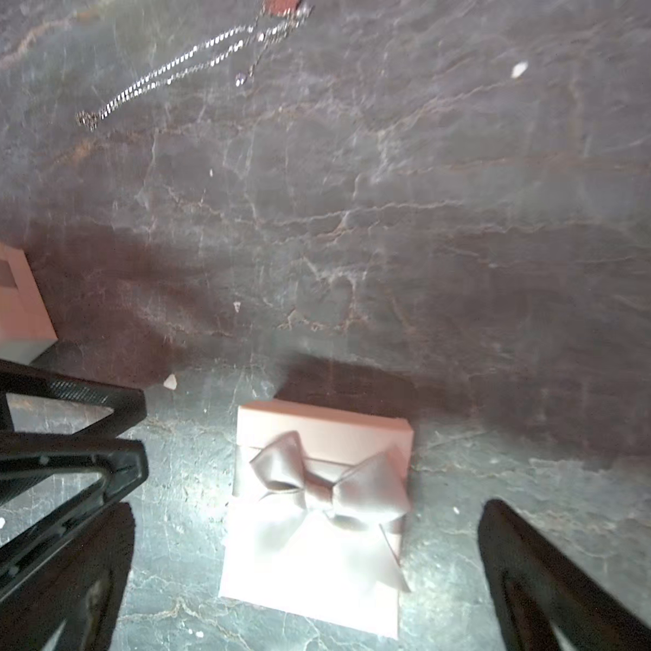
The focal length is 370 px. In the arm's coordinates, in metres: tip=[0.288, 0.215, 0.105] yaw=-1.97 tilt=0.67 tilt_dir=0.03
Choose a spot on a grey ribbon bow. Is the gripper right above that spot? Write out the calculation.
Grey ribbon bow: at (362, 503)
Spot straight below the gripper: (344, 473)
Error right in the image ≈ 0.007 m
Error up in the image ≈ -0.009 m
Image right, in the arm's axes = (cos(yaw), sin(yaw)) = (cos(-1.97), sin(-1.97)) = (-0.389, -0.921)
Image up, in the arm's axes = (-sin(yaw), cos(yaw)) = (0.921, -0.389)
Move = error right × image right + error up × image up = 0.007 × (-0.389, -0.921) + (-0.009) × (0.921, -0.389) = (-0.011, -0.003) m
Goal = tip + move = (0.288, 0.215) + (-0.011, -0.003) = (0.277, 0.212) m
Distance to move = √((-0.011)² + (-0.003)²) = 0.011 m
Lined up (within 0.02 m)? 0.011 < 0.02, so yes
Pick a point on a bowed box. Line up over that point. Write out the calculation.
Bowed box: at (312, 579)
Spot straight below the gripper: (344, 473)
Error right in the image ≈ -0.014 m
Error up in the image ≈ -0.039 m
Image right, in the arm's axes = (cos(yaw), sin(yaw)) = (cos(-1.97), sin(-1.97)) = (-0.389, -0.921)
Image up, in the arm's axes = (-sin(yaw), cos(yaw)) = (0.921, -0.389)
Move = error right × image right + error up × image up = -0.014 × (-0.389, -0.921) + (-0.039) × (0.921, -0.389) = (-0.030, 0.028) m
Goal = tip + move = (0.288, 0.215) + (-0.030, 0.028) = (0.258, 0.243) m
Distance to move = √((-0.030)² + 0.028²) = 0.041 m
Lined up already (within 0.02 m)? 0.041 ≥ 0.02, so no
